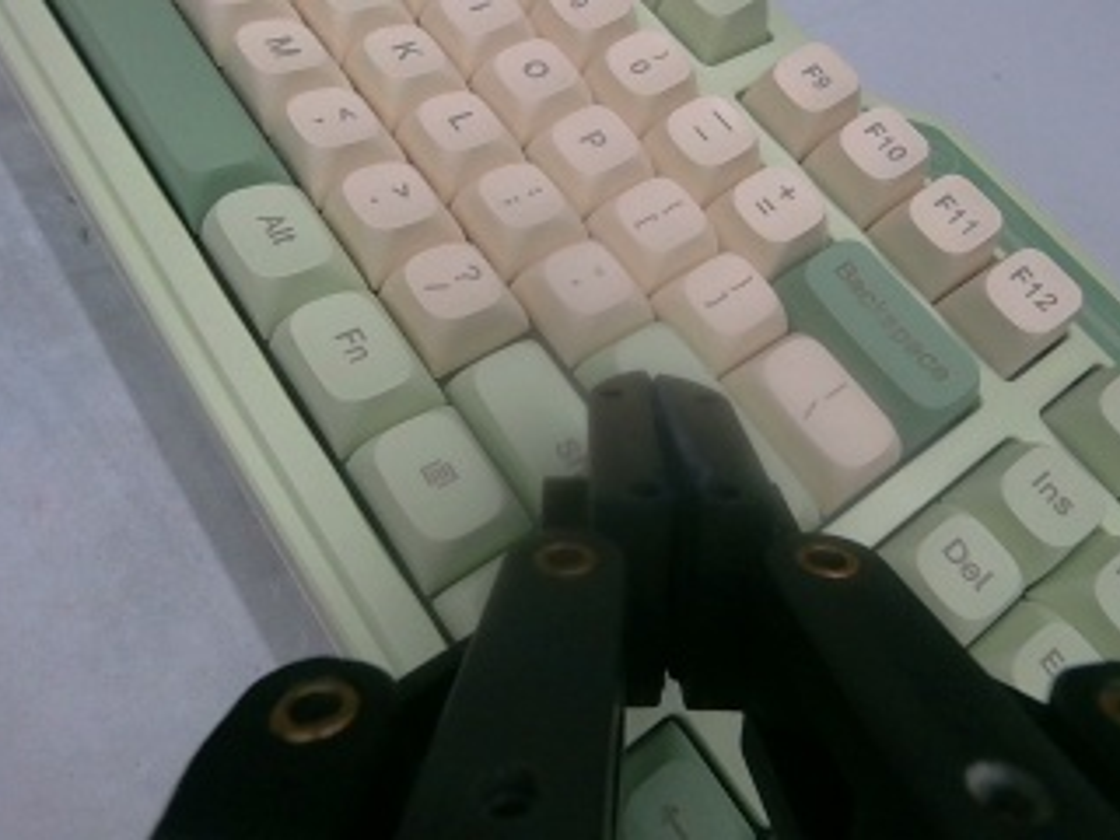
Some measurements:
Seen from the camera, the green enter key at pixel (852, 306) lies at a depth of 5 in.
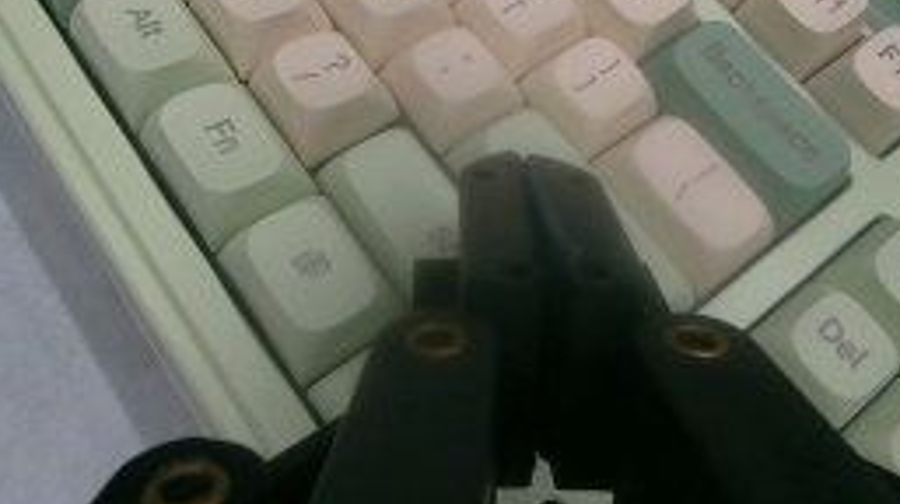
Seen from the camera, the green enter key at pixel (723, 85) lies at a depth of 5 in.
